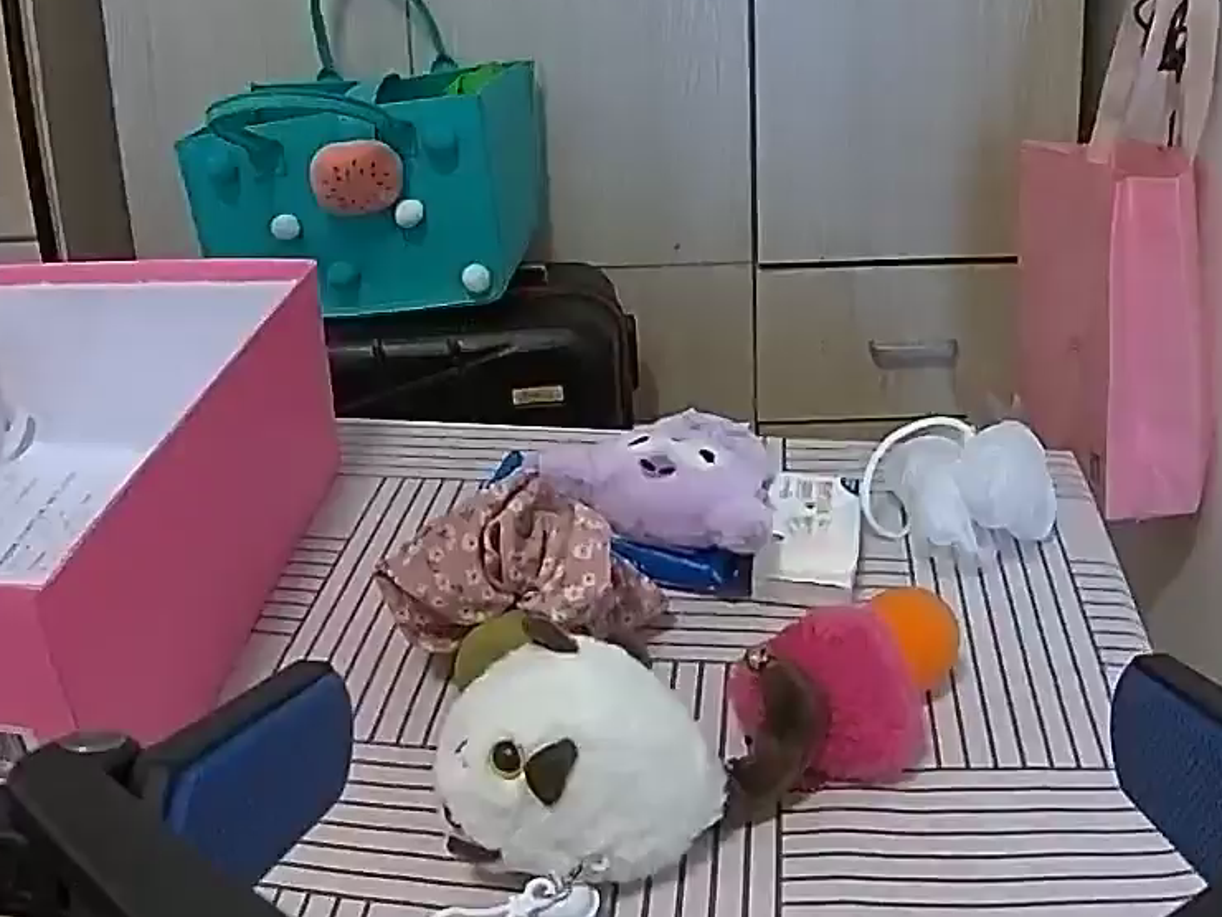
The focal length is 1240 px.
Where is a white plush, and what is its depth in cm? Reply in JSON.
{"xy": [570, 765], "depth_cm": 33.4}
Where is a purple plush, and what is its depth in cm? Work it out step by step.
Position in the image: (679, 483)
Endpoints: (538, 466), (766, 484)
Size in the image = sqrt((766 - 538)^2 + (484 - 466)^2) = 229 px
Physical size ≈ 9.5 cm
Depth = focal length * physical size / size in the image = 1240 * 9.5 / 229 = 51.4 cm
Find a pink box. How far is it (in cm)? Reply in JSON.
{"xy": [28, 519], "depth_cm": 54.1}
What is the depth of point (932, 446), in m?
0.543
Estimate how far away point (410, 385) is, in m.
1.113
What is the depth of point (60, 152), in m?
1.366
